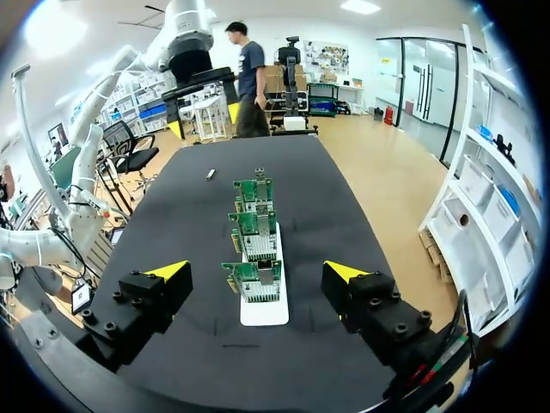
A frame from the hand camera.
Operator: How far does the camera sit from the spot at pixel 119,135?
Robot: 3.66 m
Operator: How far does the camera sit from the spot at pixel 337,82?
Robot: 3.30 m
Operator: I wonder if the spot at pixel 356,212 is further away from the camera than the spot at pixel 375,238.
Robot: yes
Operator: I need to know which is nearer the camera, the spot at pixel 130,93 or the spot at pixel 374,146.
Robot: the spot at pixel 374,146
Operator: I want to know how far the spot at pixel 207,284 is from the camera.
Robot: 0.31 m
